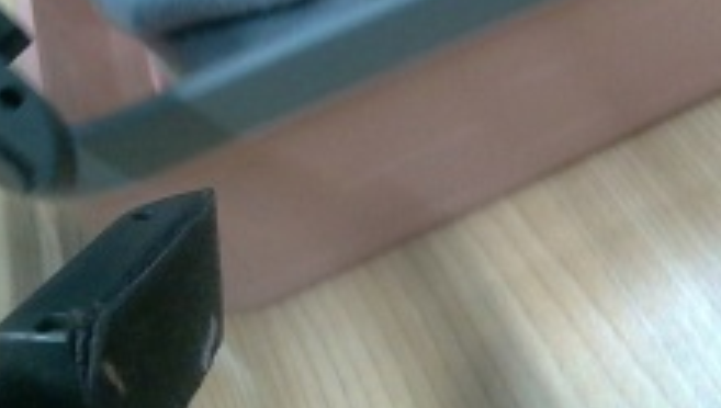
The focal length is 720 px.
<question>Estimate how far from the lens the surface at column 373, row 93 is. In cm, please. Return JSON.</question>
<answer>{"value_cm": 14.7}</answer>
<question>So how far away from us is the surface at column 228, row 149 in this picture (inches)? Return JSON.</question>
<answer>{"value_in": 5.7}</answer>
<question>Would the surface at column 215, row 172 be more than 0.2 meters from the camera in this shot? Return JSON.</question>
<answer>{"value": false}</answer>
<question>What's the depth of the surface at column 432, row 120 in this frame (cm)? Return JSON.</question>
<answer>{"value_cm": 16.2}</answer>
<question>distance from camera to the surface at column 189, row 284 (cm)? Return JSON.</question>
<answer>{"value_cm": 8.5}</answer>
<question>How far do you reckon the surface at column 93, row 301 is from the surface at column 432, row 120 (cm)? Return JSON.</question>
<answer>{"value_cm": 10.6}</answer>
